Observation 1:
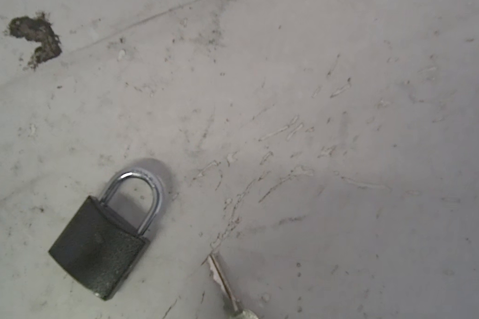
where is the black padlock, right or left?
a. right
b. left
b
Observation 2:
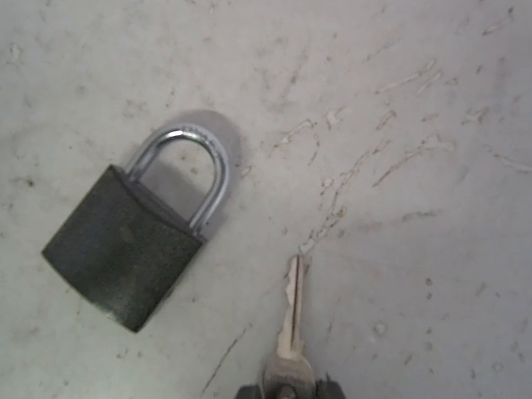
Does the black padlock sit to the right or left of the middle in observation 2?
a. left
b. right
a
